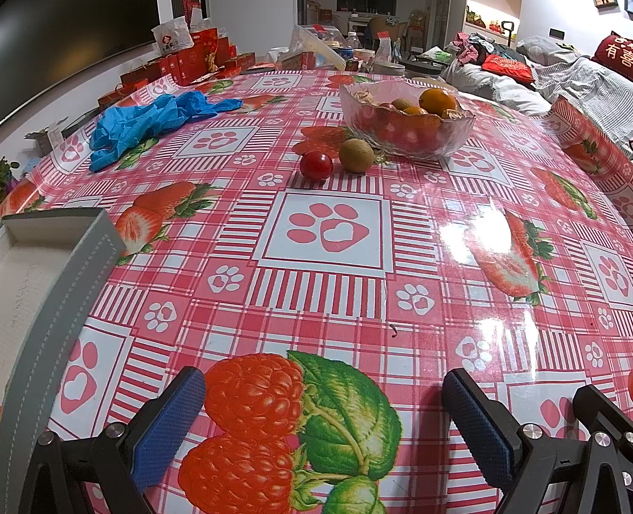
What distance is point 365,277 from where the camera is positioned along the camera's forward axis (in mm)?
146

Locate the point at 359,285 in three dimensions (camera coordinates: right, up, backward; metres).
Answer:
(0.021, -0.014, -0.142)

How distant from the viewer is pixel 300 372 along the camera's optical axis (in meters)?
0.11

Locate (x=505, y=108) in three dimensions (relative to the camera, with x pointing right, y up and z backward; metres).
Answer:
(0.358, 0.301, -0.410)

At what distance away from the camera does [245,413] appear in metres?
0.10

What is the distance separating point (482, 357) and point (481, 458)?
0.06 m

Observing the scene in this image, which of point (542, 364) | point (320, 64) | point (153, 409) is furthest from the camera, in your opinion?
point (320, 64)

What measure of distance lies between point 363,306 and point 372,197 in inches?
3.47

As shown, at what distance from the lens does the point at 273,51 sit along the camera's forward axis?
3.090ft

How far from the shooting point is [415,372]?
0.11 m

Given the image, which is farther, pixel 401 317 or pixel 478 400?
pixel 401 317

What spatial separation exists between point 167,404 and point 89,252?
0.12m

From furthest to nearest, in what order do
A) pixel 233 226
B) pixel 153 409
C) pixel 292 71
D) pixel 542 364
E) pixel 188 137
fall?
pixel 292 71
pixel 188 137
pixel 233 226
pixel 542 364
pixel 153 409

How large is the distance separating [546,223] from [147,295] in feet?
0.97

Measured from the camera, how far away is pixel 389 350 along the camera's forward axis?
11.8cm

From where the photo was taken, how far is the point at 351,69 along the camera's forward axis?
681mm

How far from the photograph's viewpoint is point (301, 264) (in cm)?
15.2

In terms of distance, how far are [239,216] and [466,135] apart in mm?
202

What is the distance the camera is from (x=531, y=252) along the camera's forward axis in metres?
0.16

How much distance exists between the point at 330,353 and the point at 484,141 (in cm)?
31.1

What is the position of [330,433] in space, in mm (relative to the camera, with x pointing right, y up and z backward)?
(5, -67, -94)

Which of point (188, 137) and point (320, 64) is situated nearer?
point (188, 137)

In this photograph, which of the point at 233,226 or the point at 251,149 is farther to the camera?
the point at 251,149
